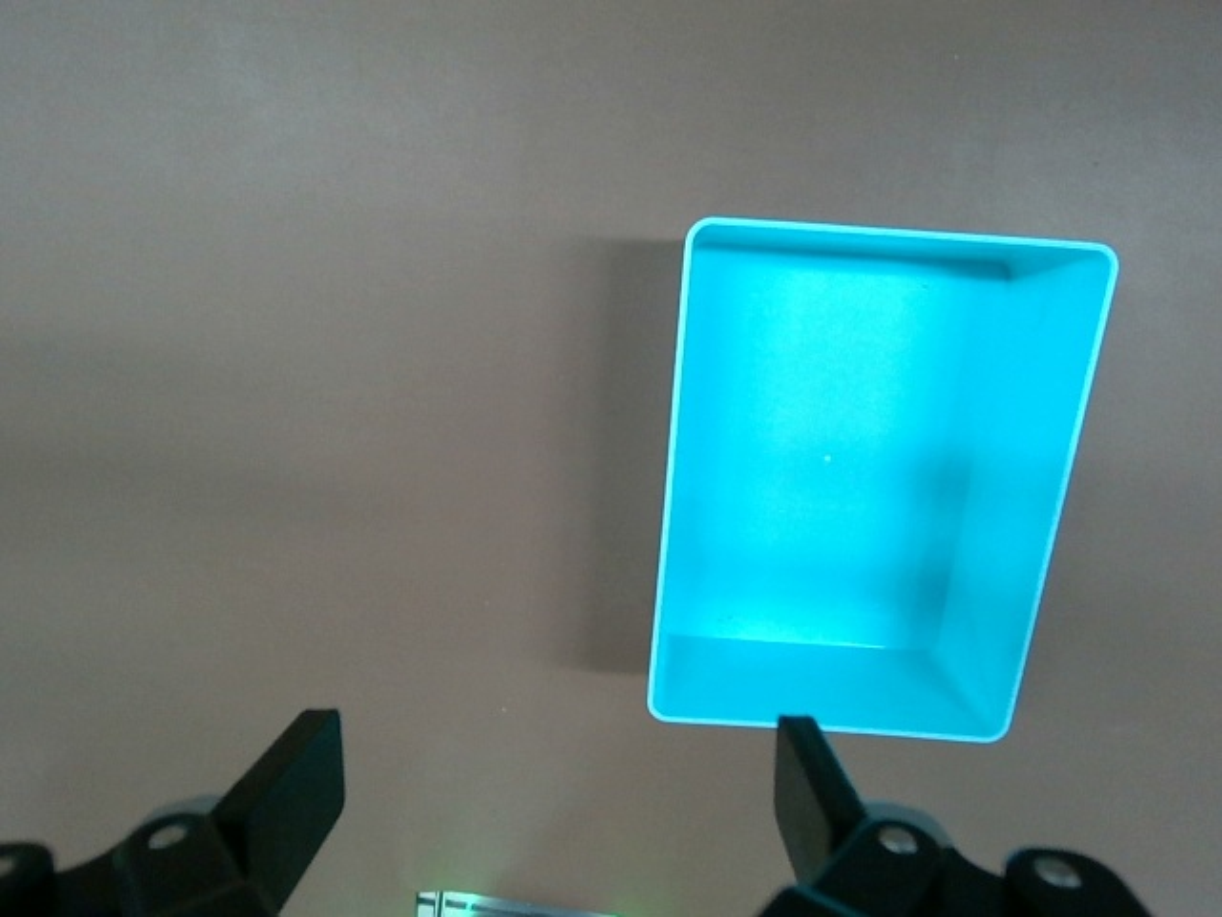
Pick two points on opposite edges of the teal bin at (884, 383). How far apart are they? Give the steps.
Actual size ≈ 25.3 cm
Opposite edges: (669, 464), (1064, 497)
Apparent size = √((1064 - 669)² + (497 - 464)²) = 396 px
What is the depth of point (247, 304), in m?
0.53
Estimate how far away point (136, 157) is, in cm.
50.4
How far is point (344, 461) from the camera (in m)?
0.56
